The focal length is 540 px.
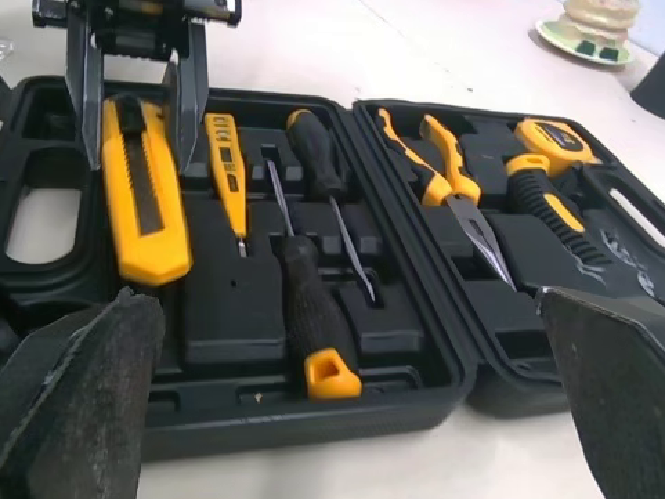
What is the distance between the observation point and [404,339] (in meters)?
0.233

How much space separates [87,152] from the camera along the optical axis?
0.802ft

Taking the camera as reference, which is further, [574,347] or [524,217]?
[524,217]

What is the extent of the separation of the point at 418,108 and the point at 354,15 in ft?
0.888

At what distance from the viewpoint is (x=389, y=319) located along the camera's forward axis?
0.238m

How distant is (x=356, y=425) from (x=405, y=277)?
79mm

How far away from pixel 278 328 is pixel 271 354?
0.037 feet

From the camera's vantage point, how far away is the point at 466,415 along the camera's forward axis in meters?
0.237

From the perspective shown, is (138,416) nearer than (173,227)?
Yes

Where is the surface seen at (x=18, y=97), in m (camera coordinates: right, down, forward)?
(-0.166, -0.080, 0.283)

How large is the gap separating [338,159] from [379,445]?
17.0 cm

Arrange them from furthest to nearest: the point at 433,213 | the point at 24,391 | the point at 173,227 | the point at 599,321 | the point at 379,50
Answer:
the point at 379,50
the point at 433,213
the point at 173,227
the point at 599,321
the point at 24,391

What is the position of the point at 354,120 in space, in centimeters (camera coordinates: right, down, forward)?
(1.4, -8.4, 35.9)

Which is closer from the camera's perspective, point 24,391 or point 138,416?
point 24,391

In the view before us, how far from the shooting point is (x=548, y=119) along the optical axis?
0.424 m

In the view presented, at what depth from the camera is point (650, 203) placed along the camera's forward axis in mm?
360

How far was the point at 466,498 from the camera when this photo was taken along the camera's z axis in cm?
21.1

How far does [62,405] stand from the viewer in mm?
60

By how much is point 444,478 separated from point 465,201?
0.162 meters

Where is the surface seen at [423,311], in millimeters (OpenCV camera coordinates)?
(40, 27, 243)

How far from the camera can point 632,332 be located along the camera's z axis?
0.074m

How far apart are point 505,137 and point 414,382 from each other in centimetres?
22.9

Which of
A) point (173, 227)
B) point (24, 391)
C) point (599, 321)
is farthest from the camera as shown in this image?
point (173, 227)
